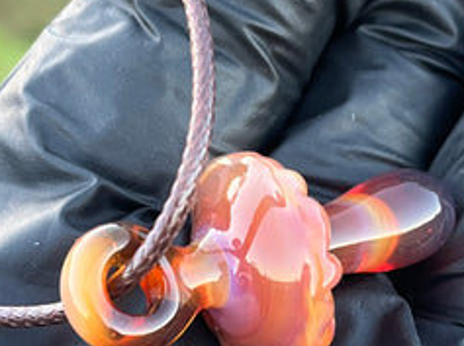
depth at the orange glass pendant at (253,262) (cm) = 17.5
